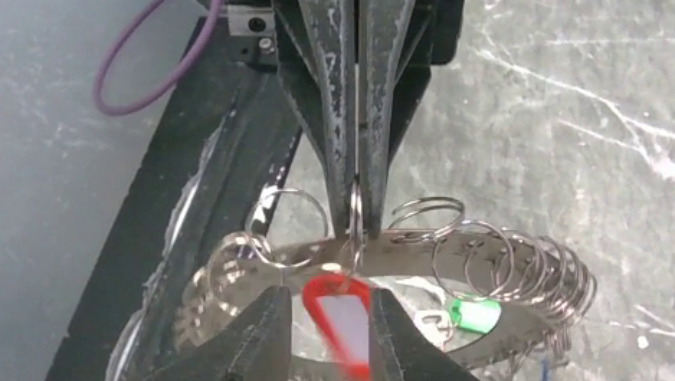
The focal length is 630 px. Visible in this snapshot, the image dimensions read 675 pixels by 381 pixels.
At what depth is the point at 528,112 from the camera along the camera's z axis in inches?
17.92

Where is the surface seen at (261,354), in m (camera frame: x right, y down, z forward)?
(-0.013, 0.028, 0.104)

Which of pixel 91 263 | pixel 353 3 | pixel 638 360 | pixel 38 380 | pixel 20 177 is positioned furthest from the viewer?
pixel 20 177

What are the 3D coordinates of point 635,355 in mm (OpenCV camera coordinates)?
(177, 98, 360)

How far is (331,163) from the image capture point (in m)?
0.159

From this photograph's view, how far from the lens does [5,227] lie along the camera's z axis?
0.497 meters

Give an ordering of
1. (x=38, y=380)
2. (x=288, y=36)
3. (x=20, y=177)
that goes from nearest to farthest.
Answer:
1. (x=288, y=36)
2. (x=38, y=380)
3. (x=20, y=177)

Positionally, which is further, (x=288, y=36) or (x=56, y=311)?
(x=56, y=311)

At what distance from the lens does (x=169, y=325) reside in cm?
42.7

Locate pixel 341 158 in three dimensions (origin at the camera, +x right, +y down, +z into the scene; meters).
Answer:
(0.001, -0.008, 0.158)

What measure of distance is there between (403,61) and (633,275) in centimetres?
28.0

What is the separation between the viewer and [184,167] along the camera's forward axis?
19.17 inches

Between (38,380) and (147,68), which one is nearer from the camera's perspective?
(38,380)

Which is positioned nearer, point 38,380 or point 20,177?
point 38,380

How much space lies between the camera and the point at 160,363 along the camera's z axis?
1.363ft

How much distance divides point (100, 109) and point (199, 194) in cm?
13.3

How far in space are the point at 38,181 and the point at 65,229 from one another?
0.057m

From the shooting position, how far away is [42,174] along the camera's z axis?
0.515 meters

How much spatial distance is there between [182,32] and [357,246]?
45.0cm

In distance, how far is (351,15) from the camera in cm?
16.0

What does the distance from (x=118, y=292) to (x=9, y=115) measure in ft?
0.725

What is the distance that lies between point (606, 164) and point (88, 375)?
15.01 inches

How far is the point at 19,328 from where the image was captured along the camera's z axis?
17.71 inches
